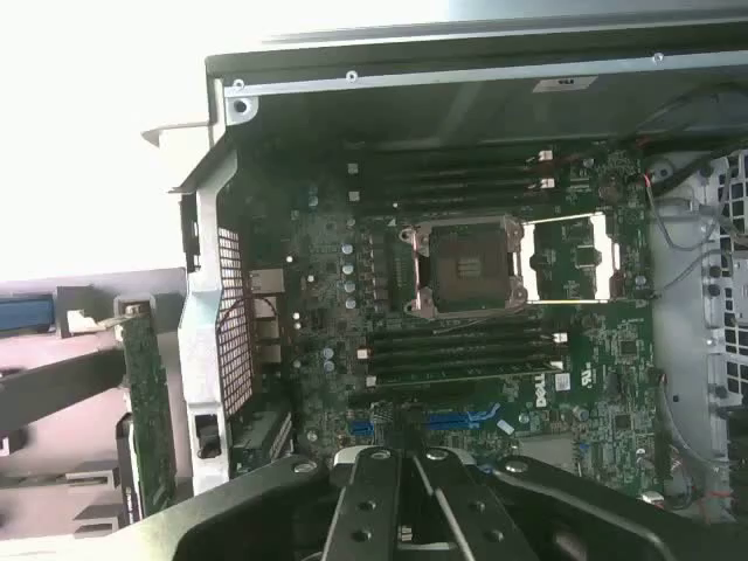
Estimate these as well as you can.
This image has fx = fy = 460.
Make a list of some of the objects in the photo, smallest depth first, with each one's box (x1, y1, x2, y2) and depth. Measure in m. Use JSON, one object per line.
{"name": "black cable", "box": [538, 82, 748, 169], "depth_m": 0.268}
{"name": "blue plastic part", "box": [0, 295, 55, 331], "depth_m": 0.310}
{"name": "green circuit board", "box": [122, 317, 175, 517], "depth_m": 0.310}
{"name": "CPU socket", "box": [400, 215, 527, 319], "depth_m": 0.352}
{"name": "green circuit board", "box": [249, 152, 662, 494], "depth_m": 0.358}
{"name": "black cable", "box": [658, 375, 730, 469], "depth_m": 0.363}
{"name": "black cable", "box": [653, 136, 748, 196], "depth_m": 0.369}

